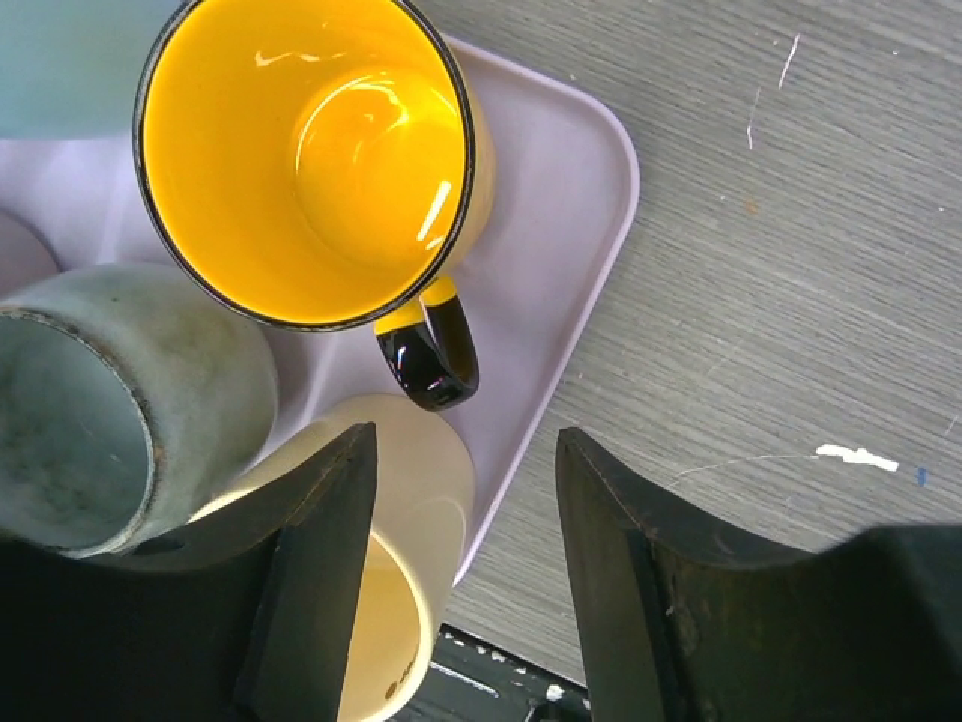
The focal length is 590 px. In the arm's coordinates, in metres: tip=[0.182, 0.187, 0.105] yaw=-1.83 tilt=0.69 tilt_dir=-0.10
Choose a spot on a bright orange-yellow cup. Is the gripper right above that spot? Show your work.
Bright orange-yellow cup: at (316, 151)
Where the gripper would land: (498, 368)
Gap right in the image ~ -0.063 m
Gap up in the image ~ 0.083 m
Image right, in the arm's axes = (cos(yaw), sin(yaw)) = (cos(-1.83), sin(-1.83)) = (-0.256, -0.967)
Image up, in the arm's axes = (-sin(yaw), cos(yaw)) = (0.967, -0.256)
Move = gap right * image right + gap up * image up = -0.063 * (-0.256, -0.967) + 0.083 * (0.967, -0.256) = (0.096, 0.040) m
Goal = tip + move = (0.182, 0.187) + (0.096, 0.040) = (0.278, 0.227) m
Length of the move = sqrt(0.096**2 + 0.040**2) = 0.104 m
Lined up (within 0.02 m)? 0.104 >= 0.02, so no
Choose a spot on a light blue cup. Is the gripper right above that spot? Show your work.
Light blue cup: at (71, 53)
Where the gripper would land: (498, 368)
Gap right in the image ~ -0.114 m
Gap up in the image ~ 0.102 m
Image right, in the arm's axes = (cos(yaw), sin(yaw)) = (cos(-1.83), sin(-1.83)) = (-0.256, -0.967)
Image up, in the arm's axes = (-sin(yaw), cos(yaw)) = (0.967, -0.256)
Move = gap right * image right + gap up * image up = -0.114 * (-0.256, -0.967) + 0.102 * (0.967, -0.256) = (0.128, 0.084) m
Goal = tip + move = (0.182, 0.187) + (0.128, 0.084) = (0.310, 0.271) m
Length of the move = sqrt(0.128**2 + 0.084**2) = 0.153 m
Lined up (within 0.02 m)? 0.153 >= 0.02, so no
